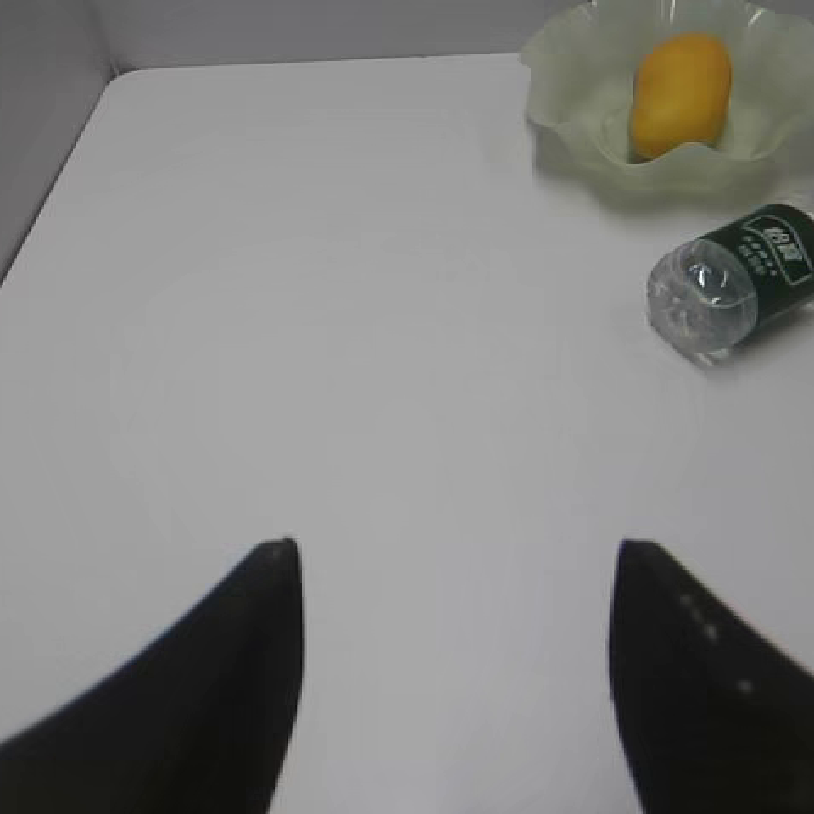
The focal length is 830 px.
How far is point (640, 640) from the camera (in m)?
0.10
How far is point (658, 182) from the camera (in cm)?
53.3
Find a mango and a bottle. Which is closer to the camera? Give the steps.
Mango: at (682, 80), depth ≈ 53.7 cm
Bottle: at (802, 246), depth ≈ 42.5 cm
Depths: 42.5 < 53.7
Closer to the camera: bottle
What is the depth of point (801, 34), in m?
0.57
